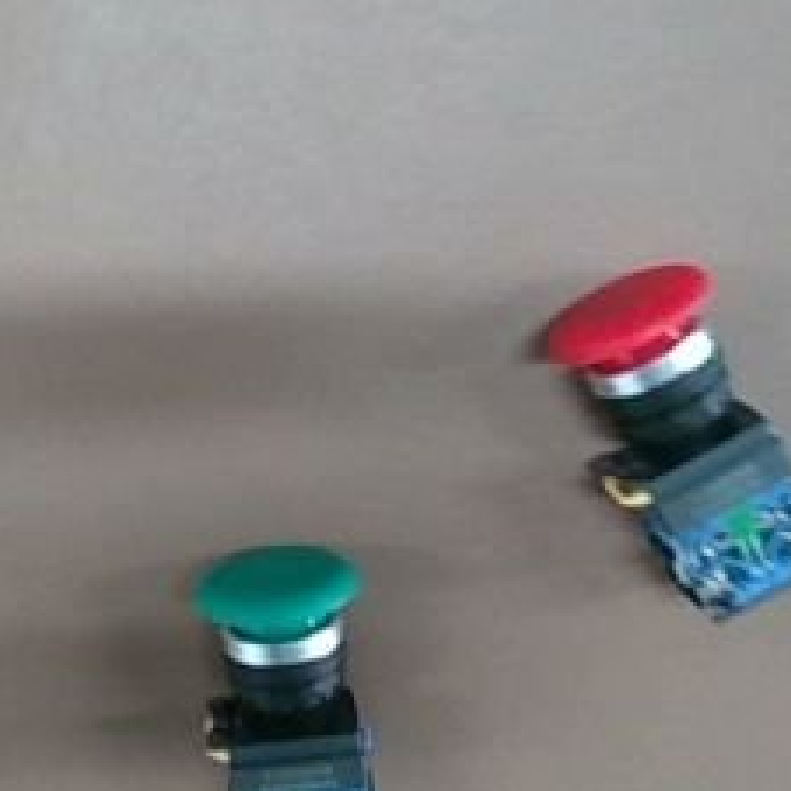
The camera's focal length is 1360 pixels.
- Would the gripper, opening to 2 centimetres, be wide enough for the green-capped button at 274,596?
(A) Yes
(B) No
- B
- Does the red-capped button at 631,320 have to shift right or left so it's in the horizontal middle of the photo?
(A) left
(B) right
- A
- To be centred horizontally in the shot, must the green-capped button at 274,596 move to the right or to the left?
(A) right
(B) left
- A
